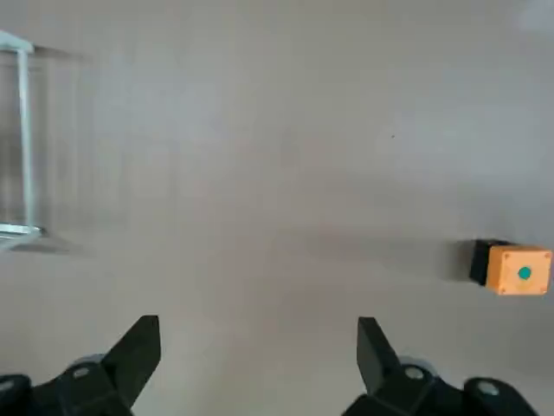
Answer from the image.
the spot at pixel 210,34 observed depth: 52.9 centimeters
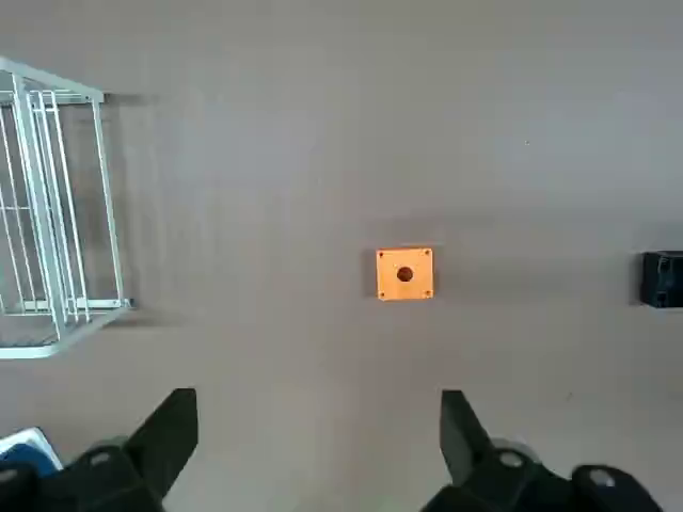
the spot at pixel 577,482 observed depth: 9.1 centimeters
